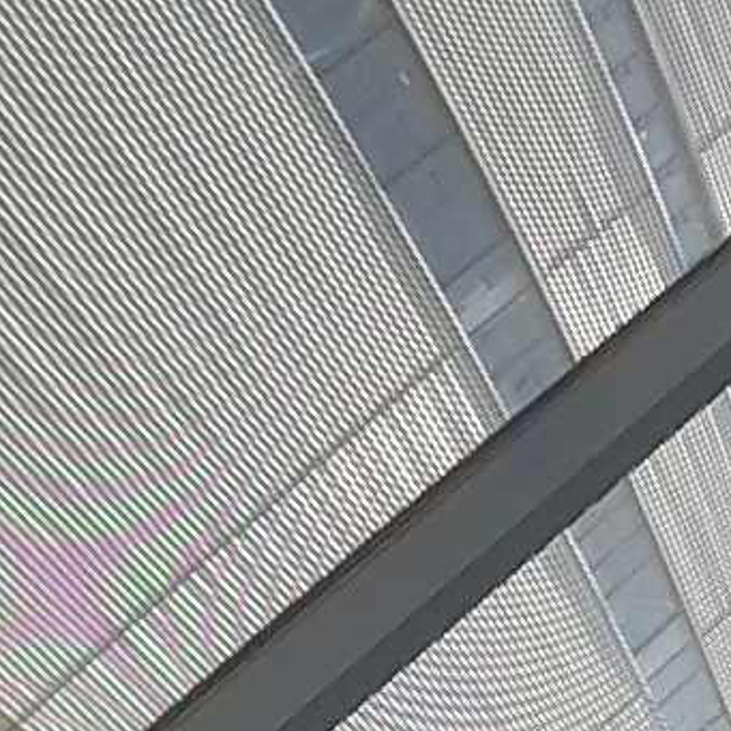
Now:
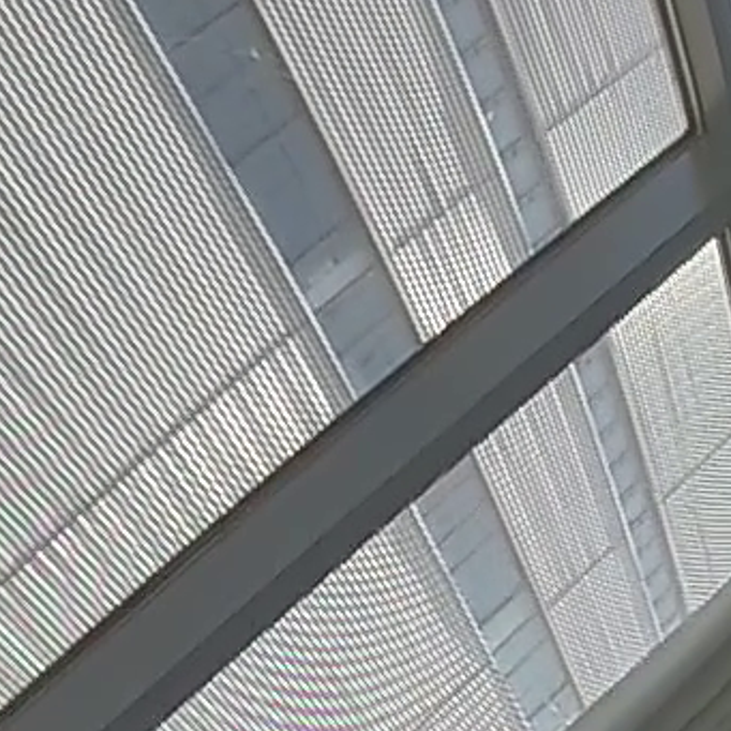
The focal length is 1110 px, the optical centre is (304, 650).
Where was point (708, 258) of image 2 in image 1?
out of view
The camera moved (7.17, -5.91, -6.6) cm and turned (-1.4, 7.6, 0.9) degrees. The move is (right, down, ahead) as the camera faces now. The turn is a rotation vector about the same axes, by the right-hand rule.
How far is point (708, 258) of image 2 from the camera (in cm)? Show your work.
Same point in image 1: out of view, so can't triangulate
Depth by eye ≈ 180.7 cm
